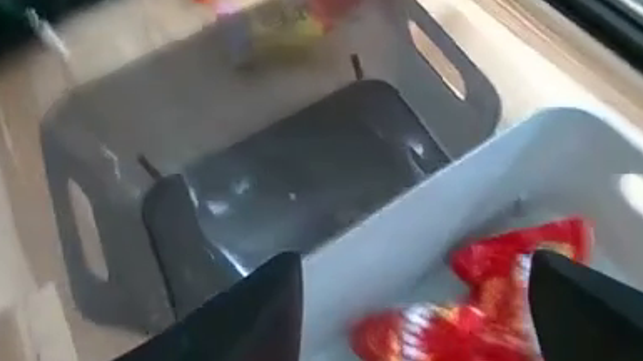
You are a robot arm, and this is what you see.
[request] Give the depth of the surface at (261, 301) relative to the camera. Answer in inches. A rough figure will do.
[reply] 3
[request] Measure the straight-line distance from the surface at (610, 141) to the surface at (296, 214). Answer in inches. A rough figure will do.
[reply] 7
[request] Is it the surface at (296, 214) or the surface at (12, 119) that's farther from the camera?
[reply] surface at (12, 119)
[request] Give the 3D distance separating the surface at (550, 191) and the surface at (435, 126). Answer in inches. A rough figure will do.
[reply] 3
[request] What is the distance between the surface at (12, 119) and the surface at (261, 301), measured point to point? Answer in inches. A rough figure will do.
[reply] 15
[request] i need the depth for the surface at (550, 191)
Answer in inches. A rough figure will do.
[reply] 10
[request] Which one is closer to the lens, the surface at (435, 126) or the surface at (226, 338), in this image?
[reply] surface at (226, 338)
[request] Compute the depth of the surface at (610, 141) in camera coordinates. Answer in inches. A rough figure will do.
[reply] 9
